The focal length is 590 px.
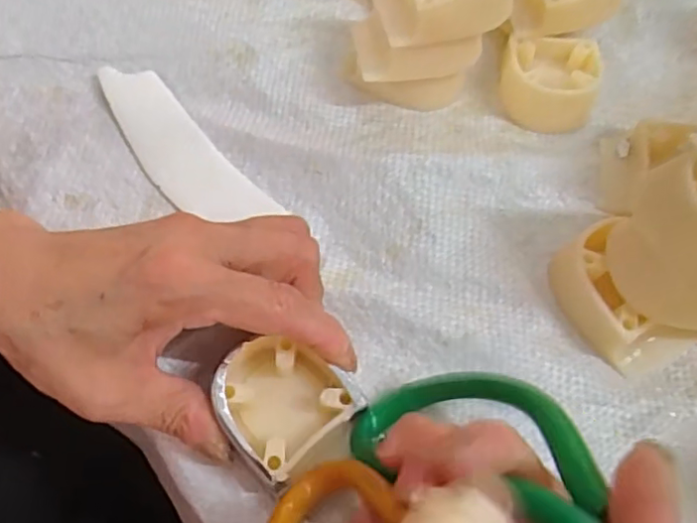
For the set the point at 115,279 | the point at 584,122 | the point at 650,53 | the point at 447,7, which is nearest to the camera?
the point at 115,279

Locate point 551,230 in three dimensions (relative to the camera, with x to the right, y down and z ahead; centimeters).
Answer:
(9.4, -1.4, 27.4)

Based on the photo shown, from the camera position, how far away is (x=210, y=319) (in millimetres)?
196

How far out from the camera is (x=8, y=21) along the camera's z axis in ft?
1.034

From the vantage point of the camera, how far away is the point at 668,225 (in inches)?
8.29

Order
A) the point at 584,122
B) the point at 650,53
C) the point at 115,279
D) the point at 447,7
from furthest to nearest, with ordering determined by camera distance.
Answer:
the point at 650,53 → the point at 584,122 → the point at 447,7 → the point at 115,279

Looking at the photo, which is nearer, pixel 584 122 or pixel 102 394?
pixel 102 394

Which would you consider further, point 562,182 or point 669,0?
point 669,0

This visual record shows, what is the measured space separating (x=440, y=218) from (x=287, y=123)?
93mm

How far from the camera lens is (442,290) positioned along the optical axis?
254 millimetres

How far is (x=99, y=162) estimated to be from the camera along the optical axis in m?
0.287

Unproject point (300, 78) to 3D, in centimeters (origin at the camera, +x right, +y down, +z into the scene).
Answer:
(-2.6, -9.7, 31.5)

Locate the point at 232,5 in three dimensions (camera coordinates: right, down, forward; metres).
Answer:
(-0.064, -0.142, 0.330)

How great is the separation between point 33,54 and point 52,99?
0.101 feet

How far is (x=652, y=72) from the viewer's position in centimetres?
32.8

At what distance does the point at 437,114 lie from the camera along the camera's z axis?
30.9cm

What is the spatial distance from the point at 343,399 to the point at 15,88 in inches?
9.50

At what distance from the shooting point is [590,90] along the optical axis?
0.946 feet

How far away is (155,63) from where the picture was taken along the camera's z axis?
315mm

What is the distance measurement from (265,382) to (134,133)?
0.148 meters

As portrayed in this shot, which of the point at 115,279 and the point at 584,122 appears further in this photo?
the point at 584,122

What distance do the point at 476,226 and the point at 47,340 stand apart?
0.593ft

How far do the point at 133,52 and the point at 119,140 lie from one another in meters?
0.058
